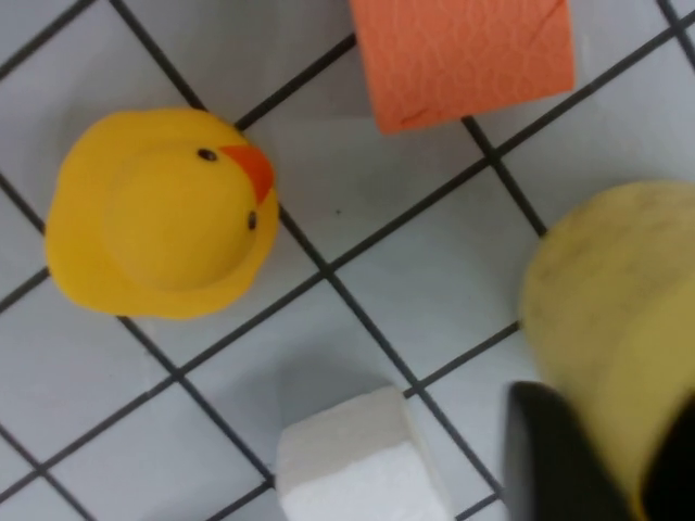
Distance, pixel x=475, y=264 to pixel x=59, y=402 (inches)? ~4.4 in
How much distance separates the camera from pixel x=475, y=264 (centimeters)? ~16.3 cm
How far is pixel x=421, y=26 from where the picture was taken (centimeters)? ~11.5 cm
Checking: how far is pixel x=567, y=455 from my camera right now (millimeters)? ~86 mm
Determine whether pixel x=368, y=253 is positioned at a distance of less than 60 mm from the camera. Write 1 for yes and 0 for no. 0
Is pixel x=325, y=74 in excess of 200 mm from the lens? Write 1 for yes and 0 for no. 0
